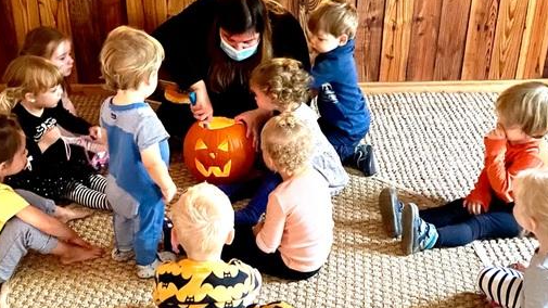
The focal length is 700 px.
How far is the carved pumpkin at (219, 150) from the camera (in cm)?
224.6
